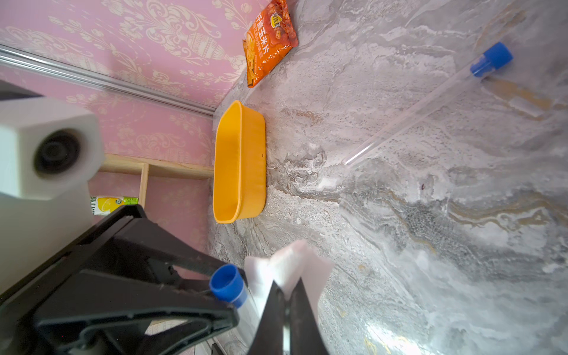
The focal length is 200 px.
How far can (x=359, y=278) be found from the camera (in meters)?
0.231

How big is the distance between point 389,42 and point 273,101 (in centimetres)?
24.8

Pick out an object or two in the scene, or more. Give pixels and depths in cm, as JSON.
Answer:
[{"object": "white wipe", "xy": [292, 264], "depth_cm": 8.1}]

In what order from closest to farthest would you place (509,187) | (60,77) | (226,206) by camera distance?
(509,187)
(226,206)
(60,77)

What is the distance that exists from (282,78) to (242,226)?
333 millimetres

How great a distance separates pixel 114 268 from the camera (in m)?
0.117

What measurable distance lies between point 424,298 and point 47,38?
930 millimetres

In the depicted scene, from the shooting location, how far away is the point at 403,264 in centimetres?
19.4

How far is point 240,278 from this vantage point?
4.23 inches

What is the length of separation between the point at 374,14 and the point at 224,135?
0.397 metres

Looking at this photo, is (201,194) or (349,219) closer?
(349,219)

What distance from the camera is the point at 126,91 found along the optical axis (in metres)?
0.692

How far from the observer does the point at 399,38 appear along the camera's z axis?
0.720 ft

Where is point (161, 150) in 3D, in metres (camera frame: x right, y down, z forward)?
(-0.460, -0.082, 0.745)

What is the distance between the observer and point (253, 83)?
0.454m

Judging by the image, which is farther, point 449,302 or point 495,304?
point 449,302

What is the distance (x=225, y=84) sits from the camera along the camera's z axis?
0.703 metres

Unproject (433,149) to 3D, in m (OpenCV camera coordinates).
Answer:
(0.138, -0.021, 0.183)
